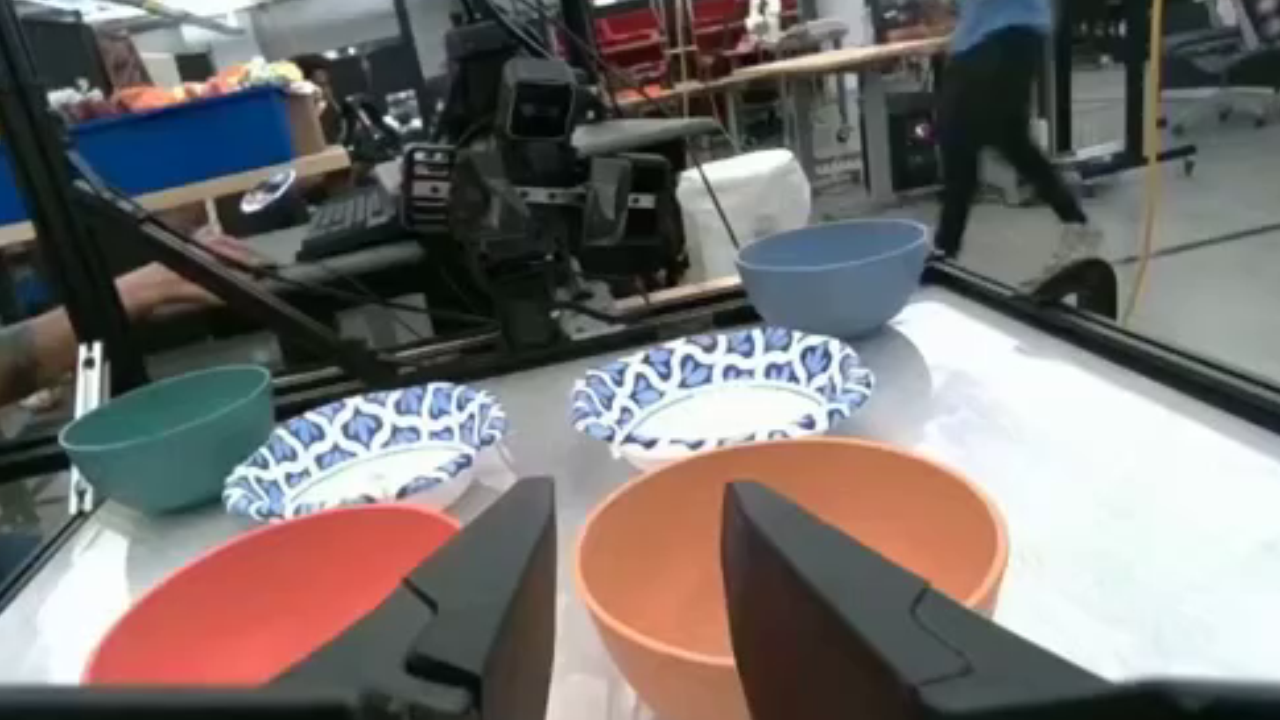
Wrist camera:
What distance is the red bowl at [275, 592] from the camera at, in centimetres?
38.7 cm.

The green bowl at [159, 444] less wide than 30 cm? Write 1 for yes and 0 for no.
1

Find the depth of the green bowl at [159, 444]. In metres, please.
0.589 m.

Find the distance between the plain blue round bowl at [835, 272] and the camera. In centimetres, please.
64.3 cm.

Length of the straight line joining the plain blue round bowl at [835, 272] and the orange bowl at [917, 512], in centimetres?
35.0 cm.

